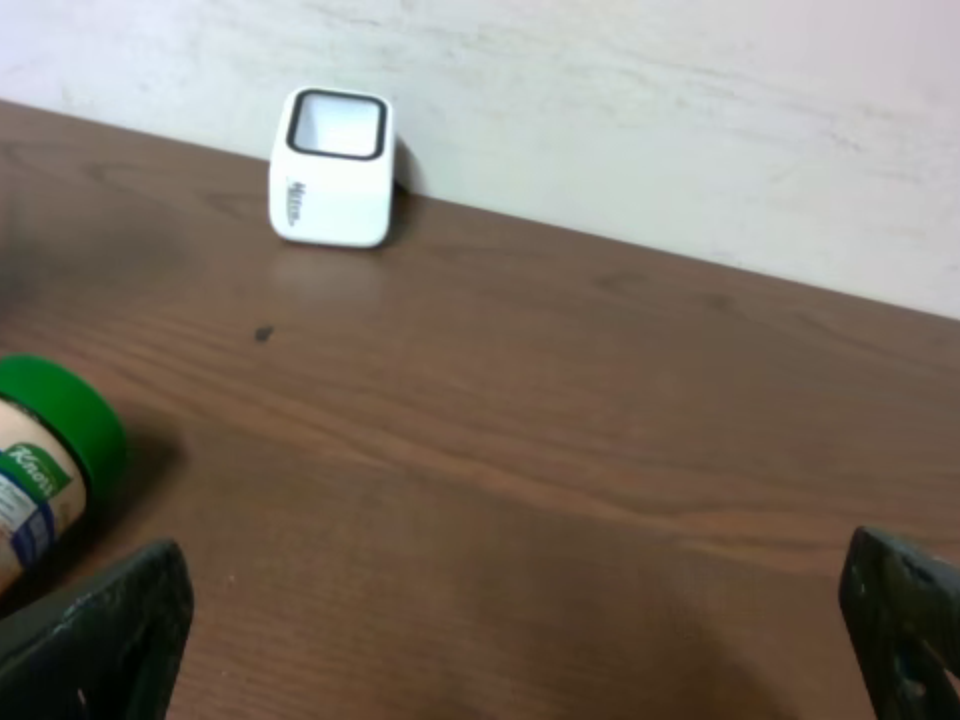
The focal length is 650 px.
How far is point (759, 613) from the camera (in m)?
0.280
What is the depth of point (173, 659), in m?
0.091
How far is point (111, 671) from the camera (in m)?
0.077
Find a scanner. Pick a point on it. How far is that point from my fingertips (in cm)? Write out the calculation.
Where the fingertips would meet: at (502, 595), depth ~ 9.5 cm
Scanner: at (335, 167), depth ~ 46.7 cm
Ahead = object depth - fingertip depth = 46.7 - 9.5 = 37.2 cm
Right of the fingertips ~ -12.2 cm
Down from the fingertips ~ -17.2 cm
Straight-line distance = sqrt(ahead**2 + right**2 + down**2) = sqrt(37.2**2 + (-12.2)**2 + (-17.2)**2) = 42.8 cm
